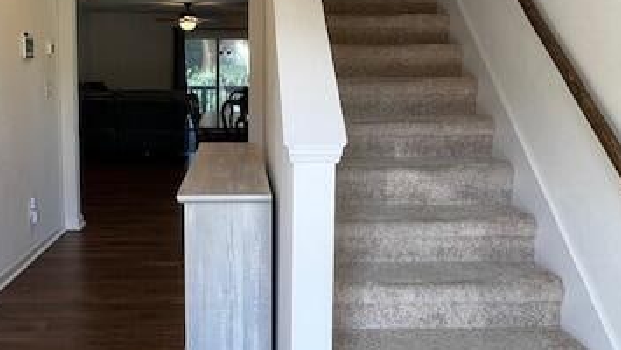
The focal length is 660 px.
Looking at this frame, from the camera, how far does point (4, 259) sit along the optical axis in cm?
386

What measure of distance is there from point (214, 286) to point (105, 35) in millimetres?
10344

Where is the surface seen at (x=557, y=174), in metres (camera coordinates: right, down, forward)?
(0.94, -0.01, 2.60)

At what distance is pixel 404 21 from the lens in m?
3.74

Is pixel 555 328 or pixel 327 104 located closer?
pixel 327 104

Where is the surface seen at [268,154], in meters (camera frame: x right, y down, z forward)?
(-0.21, -0.10, 3.21)

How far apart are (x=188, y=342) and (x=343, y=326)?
648 millimetres

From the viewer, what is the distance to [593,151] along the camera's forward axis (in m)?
2.31

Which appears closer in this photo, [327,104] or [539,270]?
[327,104]

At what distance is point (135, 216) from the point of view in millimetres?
5657

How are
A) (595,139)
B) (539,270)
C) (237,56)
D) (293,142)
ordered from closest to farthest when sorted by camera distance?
(293,142)
(595,139)
(539,270)
(237,56)

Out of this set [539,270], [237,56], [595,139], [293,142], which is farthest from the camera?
[237,56]

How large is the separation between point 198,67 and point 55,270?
370 inches

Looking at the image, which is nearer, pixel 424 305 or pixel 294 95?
pixel 294 95

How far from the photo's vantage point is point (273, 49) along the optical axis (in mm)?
2546

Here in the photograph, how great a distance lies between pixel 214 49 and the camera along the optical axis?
13.2 metres

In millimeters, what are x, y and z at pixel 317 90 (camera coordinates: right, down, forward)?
(20, -266, 2061)

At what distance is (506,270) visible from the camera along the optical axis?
272cm

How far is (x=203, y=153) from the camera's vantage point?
370 cm

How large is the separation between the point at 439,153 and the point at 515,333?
3.16 ft

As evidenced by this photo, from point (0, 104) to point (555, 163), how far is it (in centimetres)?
298

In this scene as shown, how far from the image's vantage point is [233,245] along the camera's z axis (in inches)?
103

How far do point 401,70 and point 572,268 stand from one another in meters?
1.49
